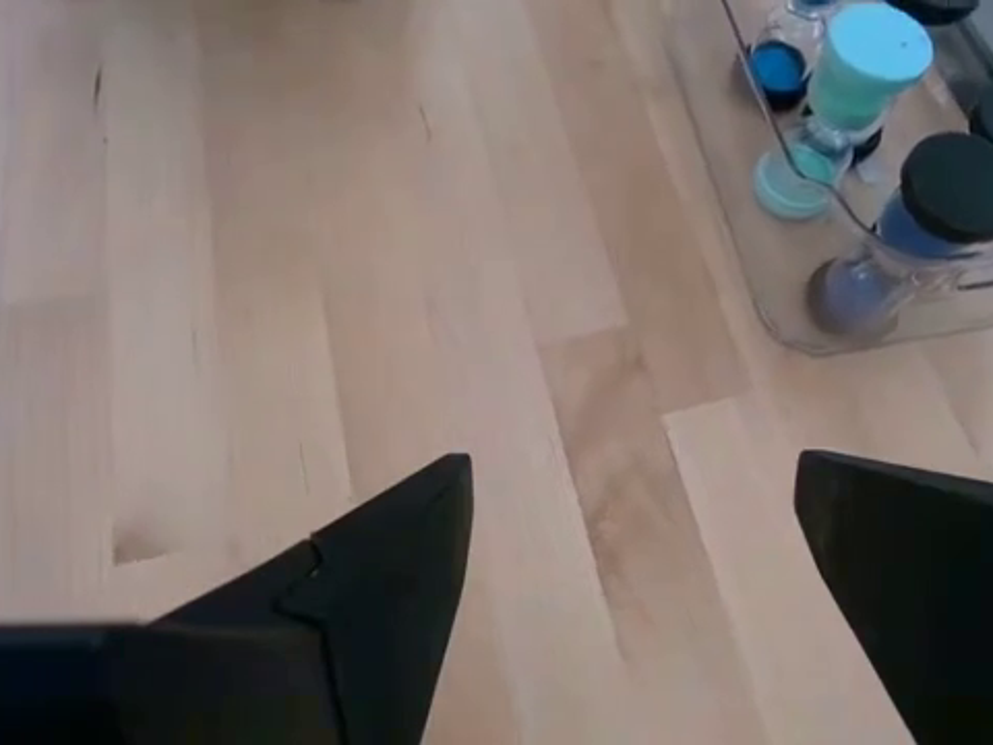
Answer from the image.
how far from the teal-topped hourglass-like cylinder near column 876, row 58 are the gripper tips right now
Report lengths in inches. Just the number.
Answer: 9.7
